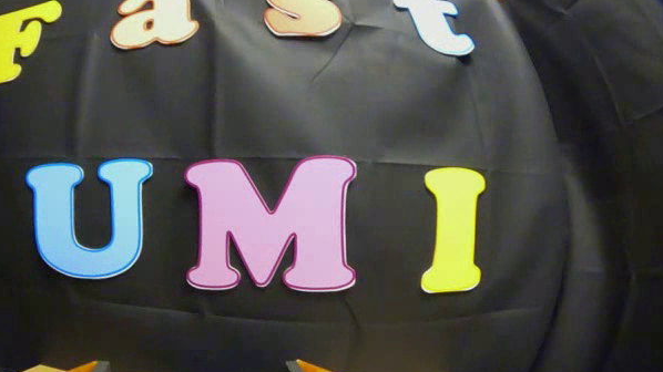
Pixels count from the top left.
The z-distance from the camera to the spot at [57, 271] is 631mm.
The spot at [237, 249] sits 719mm from the camera.
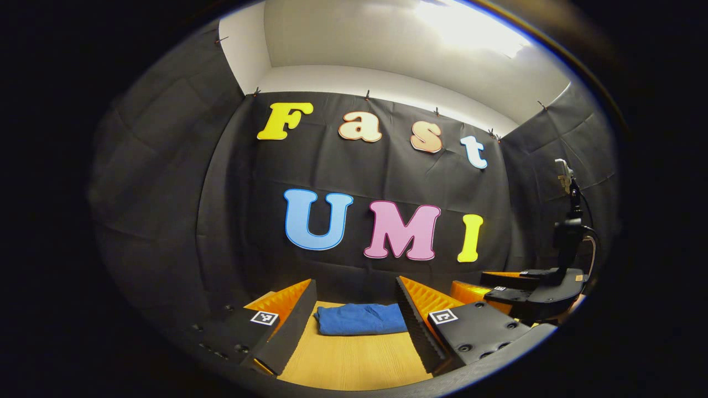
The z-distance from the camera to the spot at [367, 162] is 797mm.
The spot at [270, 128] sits 819mm from the camera.
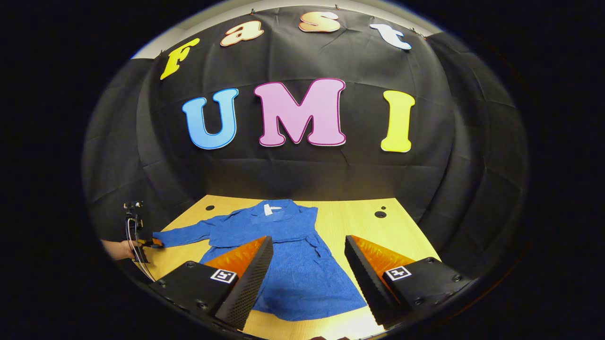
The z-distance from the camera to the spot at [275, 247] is 439mm.
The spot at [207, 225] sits 541mm from the camera.
